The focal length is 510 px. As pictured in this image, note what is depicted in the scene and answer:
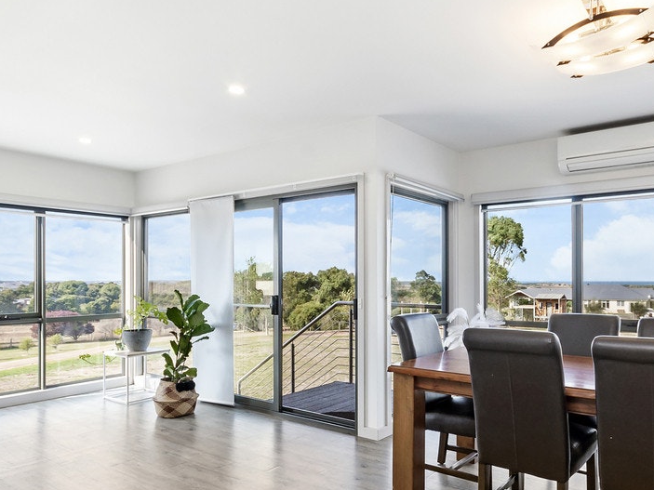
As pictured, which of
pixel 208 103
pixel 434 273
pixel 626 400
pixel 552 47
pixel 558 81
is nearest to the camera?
pixel 626 400

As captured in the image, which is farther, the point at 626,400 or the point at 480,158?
the point at 480,158

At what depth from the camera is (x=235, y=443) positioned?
3.93 m

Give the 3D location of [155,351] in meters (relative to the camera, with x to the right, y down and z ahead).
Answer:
(-1.72, 1.10, 5.36)

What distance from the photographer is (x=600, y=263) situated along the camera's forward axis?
167 inches

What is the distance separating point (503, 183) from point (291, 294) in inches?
88.8

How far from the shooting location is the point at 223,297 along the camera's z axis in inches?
204

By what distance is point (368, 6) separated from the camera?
241 cm

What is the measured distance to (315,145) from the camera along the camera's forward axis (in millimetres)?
4440

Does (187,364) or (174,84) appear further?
(187,364)

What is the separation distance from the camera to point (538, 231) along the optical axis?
463 centimetres

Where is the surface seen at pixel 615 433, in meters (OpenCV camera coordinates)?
(1.17, 0.77, 1.93)

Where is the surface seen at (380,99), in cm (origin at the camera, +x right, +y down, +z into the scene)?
(39, -102, 364)

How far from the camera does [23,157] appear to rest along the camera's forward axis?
17.8 ft

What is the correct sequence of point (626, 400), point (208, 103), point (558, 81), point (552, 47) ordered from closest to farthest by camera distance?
point (626, 400) < point (552, 47) < point (558, 81) < point (208, 103)

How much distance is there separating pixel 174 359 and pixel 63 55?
12.2ft

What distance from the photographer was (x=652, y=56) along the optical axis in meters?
2.30

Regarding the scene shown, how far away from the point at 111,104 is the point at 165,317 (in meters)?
2.12

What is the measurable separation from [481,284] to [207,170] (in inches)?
119

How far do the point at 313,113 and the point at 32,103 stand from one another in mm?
1995

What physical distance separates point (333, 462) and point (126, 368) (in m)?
2.68

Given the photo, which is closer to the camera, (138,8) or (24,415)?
(138,8)

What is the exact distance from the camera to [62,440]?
163 inches
